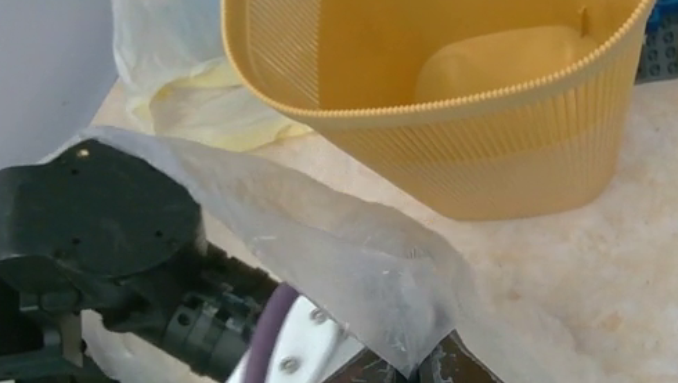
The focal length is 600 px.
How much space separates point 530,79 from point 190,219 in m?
0.448

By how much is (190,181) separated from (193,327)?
3.10 inches

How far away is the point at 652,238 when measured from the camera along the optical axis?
49.7 centimetres

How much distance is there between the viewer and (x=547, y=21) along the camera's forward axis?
587 millimetres

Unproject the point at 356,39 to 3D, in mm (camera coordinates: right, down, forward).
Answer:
(17, -126, 509)

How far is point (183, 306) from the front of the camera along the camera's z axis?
275 mm

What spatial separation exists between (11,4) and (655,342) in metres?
0.783

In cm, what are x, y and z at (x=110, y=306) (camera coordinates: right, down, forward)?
(-9.1, 4.7, 25.7)

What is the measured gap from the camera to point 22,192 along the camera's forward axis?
0.230m

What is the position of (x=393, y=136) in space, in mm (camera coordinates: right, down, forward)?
(31, -30, 330)

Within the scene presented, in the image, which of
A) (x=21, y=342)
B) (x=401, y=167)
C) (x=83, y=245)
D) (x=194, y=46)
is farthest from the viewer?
(x=194, y=46)

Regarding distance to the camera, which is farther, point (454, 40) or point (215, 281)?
point (454, 40)

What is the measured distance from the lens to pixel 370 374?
0.307 feet

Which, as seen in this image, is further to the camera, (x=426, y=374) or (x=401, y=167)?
(x=401, y=167)

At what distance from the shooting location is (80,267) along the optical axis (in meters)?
0.224

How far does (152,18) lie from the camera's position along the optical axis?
2.214 feet

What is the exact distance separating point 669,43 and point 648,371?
0.306 metres

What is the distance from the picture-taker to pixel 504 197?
0.468 meters

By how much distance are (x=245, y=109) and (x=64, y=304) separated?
466 millimetres

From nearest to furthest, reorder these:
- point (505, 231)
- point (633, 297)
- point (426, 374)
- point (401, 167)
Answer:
point (426, 374) < point (401, 167) < point (633, 297) < point (505, 231)

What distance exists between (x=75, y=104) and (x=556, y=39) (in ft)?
2.089

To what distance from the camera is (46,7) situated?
79.4cm

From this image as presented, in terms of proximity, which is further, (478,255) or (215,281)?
(478,255)
